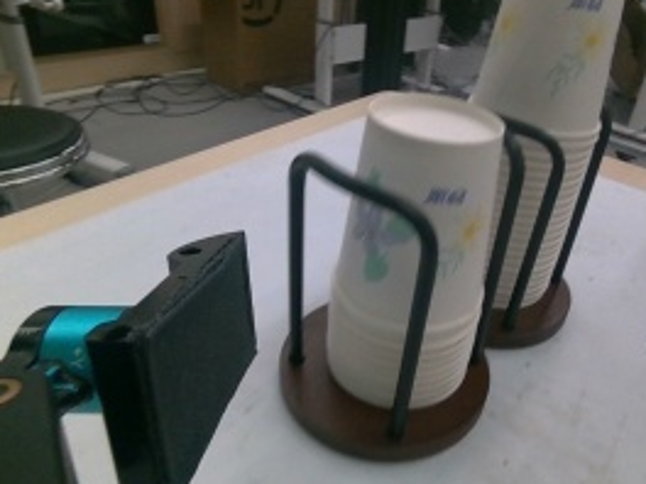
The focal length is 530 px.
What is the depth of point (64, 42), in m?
2.239
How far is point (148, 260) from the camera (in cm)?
34.1
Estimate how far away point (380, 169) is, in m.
0.196
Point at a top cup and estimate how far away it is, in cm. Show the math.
Position in the image: (542, 81)
Opposite edges: (494, 26), (611, 54)
Apparent size = sqrt((611 - 494)**2 + (54 - 26)**2) = 120 px
Physical size ~ 5.7 cm
Distance from the camera = focal length * physical size / apparent size = 530 * 5.7 / 120 = 25.2 cm
